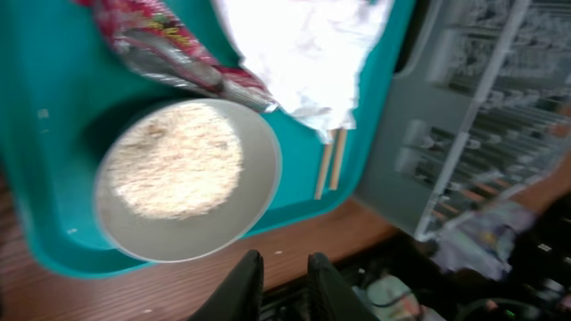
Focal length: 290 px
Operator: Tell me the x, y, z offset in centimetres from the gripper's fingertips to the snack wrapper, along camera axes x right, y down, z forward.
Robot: (-5.7, -8.8, 4.9)
